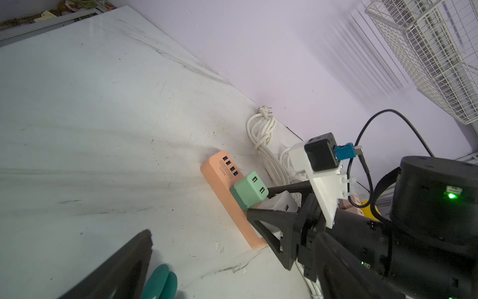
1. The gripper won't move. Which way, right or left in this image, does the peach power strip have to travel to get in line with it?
right
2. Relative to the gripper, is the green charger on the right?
yes
